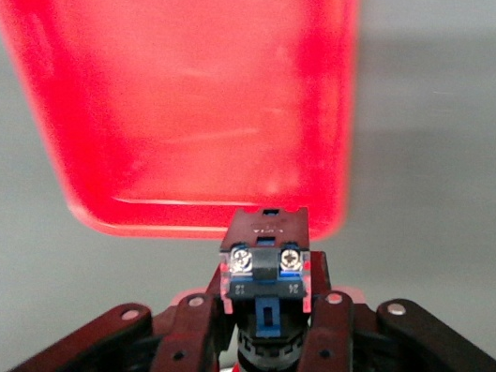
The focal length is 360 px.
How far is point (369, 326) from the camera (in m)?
0.111
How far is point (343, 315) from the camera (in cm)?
10.9
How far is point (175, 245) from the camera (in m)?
0.413
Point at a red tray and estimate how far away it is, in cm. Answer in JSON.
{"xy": [181, 51], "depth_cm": 30.6}
